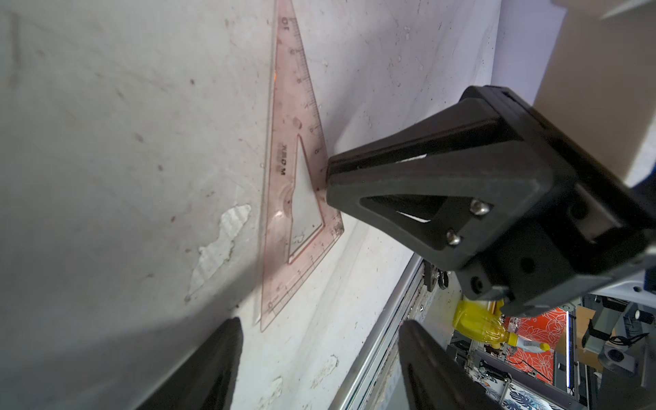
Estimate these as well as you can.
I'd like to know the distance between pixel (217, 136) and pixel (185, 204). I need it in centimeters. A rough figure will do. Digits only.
2
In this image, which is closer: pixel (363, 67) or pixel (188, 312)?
pixel (188, 312)
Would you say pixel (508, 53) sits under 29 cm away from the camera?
no
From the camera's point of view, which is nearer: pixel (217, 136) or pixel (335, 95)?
pixel (217, 136)
